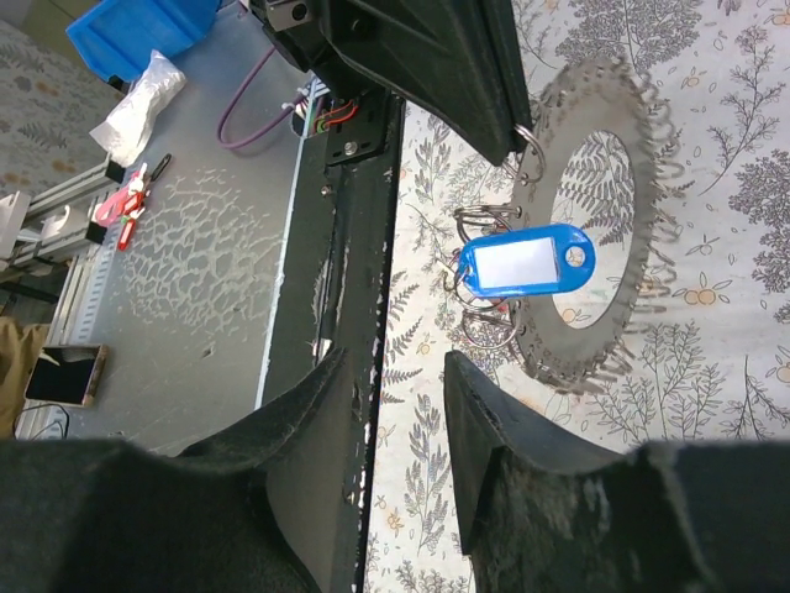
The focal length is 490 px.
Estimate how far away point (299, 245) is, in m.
0.490
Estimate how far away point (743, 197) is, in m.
0.301
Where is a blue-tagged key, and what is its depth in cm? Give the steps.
Location: (541, 260)
Opposite edges: (461, 272), (594, 253)
Size in the image = sqrt((594 - 461)^2 + (272 - 253)^2) = 134 px
Actual size: about 4.5 cm
Depth = focal length * actual size / size in the image = 490 * 4.5 / 134 = 16.5 cm
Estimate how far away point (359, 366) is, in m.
0.407
